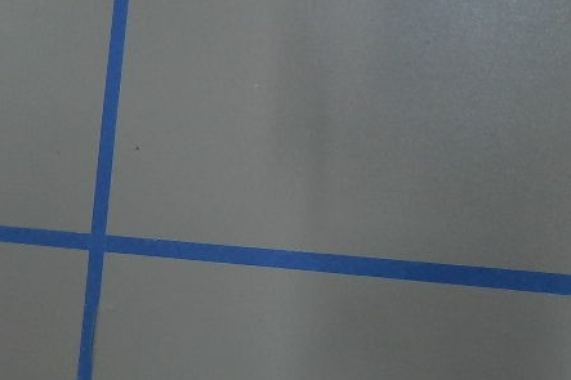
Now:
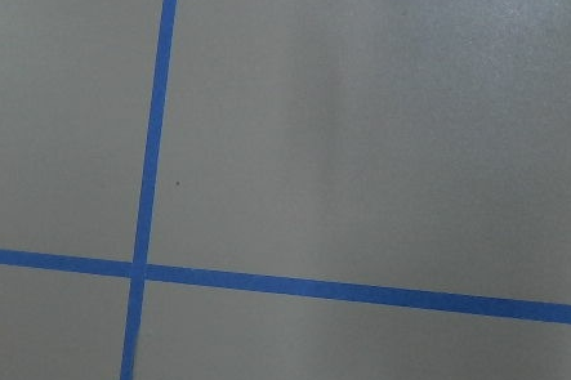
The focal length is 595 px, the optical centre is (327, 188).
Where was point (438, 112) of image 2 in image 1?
[416, 68]
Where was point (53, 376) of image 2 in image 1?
[10, 355]
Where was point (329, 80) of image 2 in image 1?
[298, 34]
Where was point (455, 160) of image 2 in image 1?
[433, 119]
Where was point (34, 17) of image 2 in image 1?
out of view
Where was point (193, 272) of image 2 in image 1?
[156, 243]
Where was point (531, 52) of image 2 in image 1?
[516, 0]
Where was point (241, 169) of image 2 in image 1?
[205, 132]
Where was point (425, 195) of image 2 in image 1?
[402, 157]
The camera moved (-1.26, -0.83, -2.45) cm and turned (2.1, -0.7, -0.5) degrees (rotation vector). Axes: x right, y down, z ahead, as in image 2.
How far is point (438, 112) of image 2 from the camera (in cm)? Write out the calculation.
Match in image 1: (416, 68)
Lens distortion: small
Corrected for the turn = (416, 68) rotated by (-2.1, 0.7, 0.5) degrees = (424, 91)
Parallax in y = 91 − 112 = -21 px
Pixels from centre = 91 − 188 = -97 px
Depth = (focal length × move down − pixels from centre × move ahead) / parallax = (595 × (-0.83) − (-97) × (-2.45)) / (-21) = (-493.85 − 237.65) / (-21) = -731.5 / (-21) = 34.8 cm
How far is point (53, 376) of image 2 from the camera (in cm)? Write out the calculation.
Match in image 1: (10, 355)
Lens distortion: small
Corrected for the turn = (10, 355) rotated by (-2.1, 0.7, 0.5) degrees = (14, 375)
Parallax in x = 14 − 53 = -39 px
Pixels from centre = 14 − 327 = -313 px
Depth = (focal length × move right − pixels from centre × move ahead) / parallax = (595 × (-1.26) − (-313) × (-2.45)) / (-39) = (-749.7 − 766.85) / (-39) = -1516.55 / (-39) = 38.9 cm
